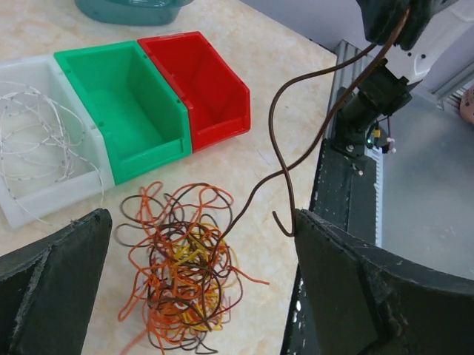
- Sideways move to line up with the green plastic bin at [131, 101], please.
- 110 mm to the left.
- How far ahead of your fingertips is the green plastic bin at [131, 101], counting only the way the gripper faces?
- 337 mm.
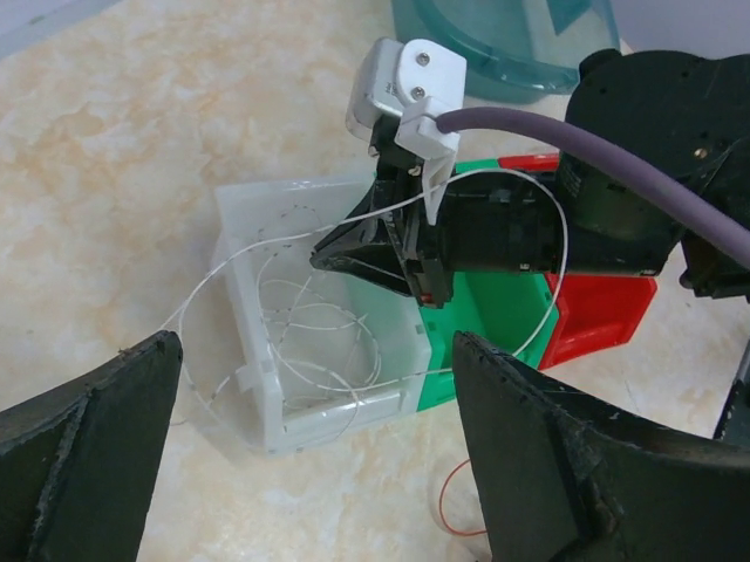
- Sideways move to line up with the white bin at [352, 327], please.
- 31 mm to the right.
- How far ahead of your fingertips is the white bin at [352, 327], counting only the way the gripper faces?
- 159 mm.
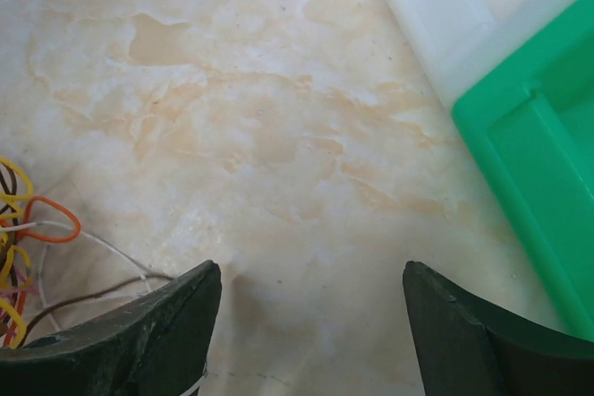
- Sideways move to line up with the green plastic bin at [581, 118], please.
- 113 mm to the right.
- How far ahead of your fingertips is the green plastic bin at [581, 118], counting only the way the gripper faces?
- 56 mm.
